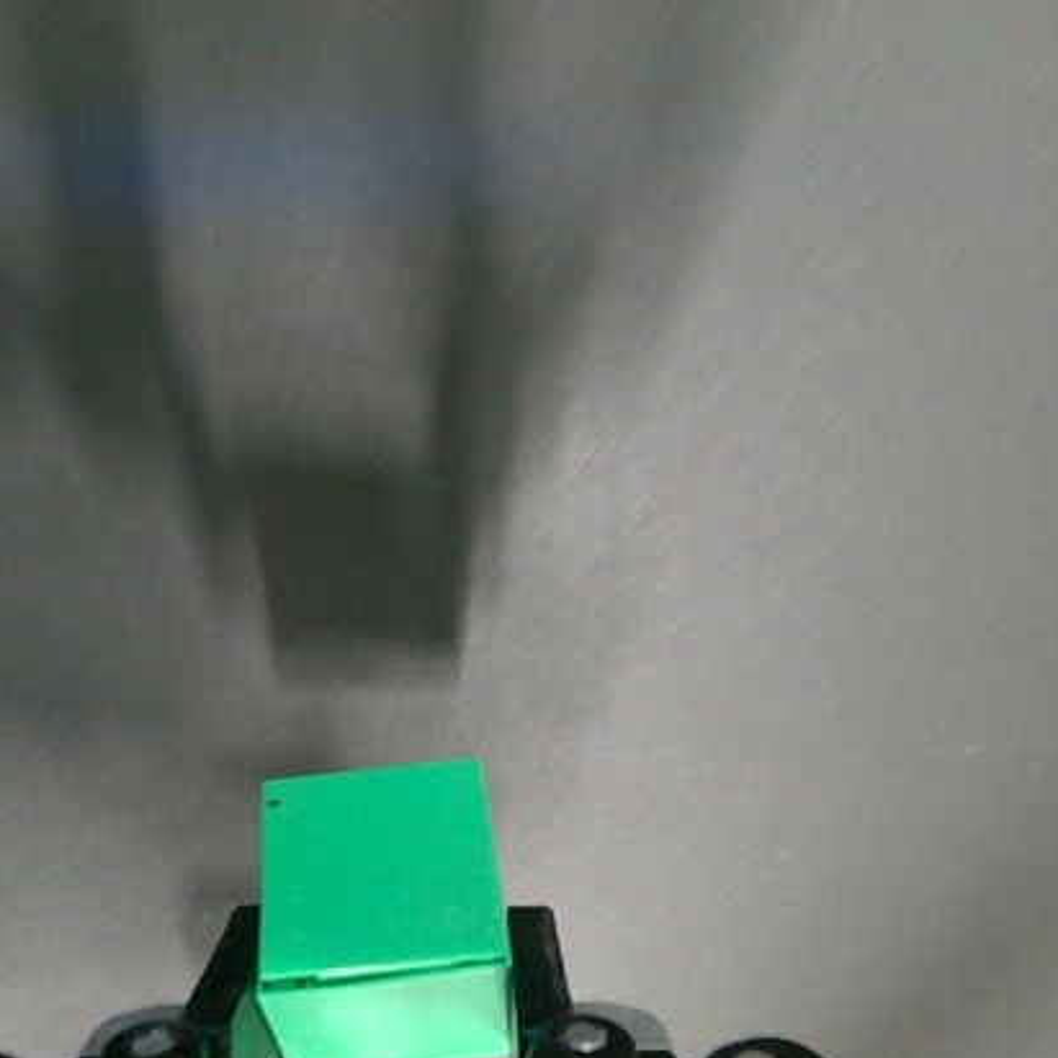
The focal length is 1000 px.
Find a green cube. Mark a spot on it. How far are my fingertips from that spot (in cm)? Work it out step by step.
Where the fingertips would meet: pixel (395, 1006), depth: about 16.4 cm
Green cube: pixel (377, 902), depth: about 13.6 cm
Ahead = object depth - fingertip depth = 13.6 - 16.4 = -2.8 cm
Right of the fingertips: about -0.1 cm
Down from the fingertips: about -2.5 cm
Total distance = sqrt(ahead^2 + right^2 + down^2) = sqrt((-2.8)^2 + (-0.1)^2 + (-2.5)^2) = 3.8 cm
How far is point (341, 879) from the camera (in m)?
0.139
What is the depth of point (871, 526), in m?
0.165
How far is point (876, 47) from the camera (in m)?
0.118
